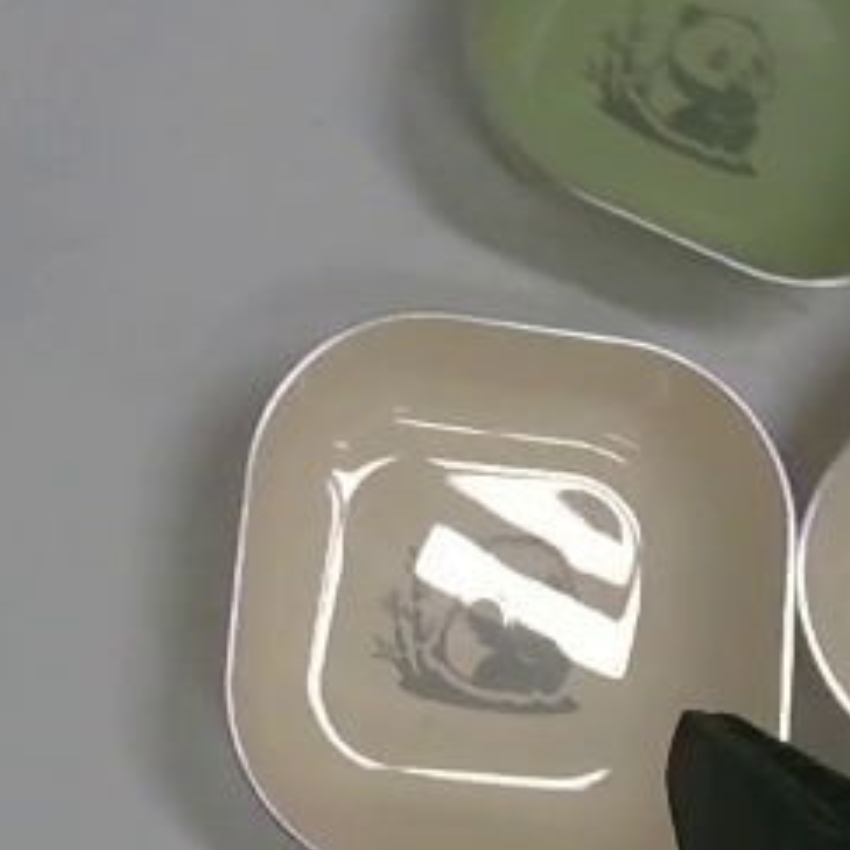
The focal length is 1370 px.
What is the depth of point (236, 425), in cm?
36.8
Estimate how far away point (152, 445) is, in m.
0.364
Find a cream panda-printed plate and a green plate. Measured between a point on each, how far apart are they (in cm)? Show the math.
Cream panda-printed plate: pixel (519, 536), depth: about 37.5 cm
Green plate: pixel (736, 15), depth: about 40.5 cm
Gap in the image plane: about 17.2 cm
Depth gap = 40.5 - 37.5 = 3.0 cm
Total distance = sqrt(gap in the image plane^2 + depth gap^2) = sqrt(17.2^2 + 3.0^2) = 17.5 cm
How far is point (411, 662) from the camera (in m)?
0.366
